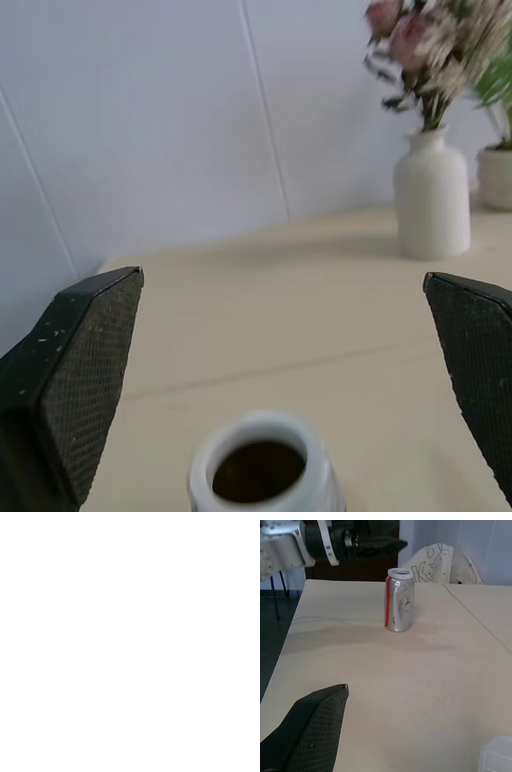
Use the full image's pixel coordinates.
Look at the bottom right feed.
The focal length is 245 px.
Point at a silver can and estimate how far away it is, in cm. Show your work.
Location: (399, 601)
Opposite edges: (399, 632), (400, 568)
Span in pixels = sqrt((400 - 399)**2 + (632 - 568)**2) = 64 px
Real span ~ 11.3 cm
Depth = focal length * real span / span in pixels = 245 * 11.3 / 64 = 43.3 cm
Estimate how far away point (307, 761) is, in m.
0.06
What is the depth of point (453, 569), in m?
1.25
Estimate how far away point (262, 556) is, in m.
0.30
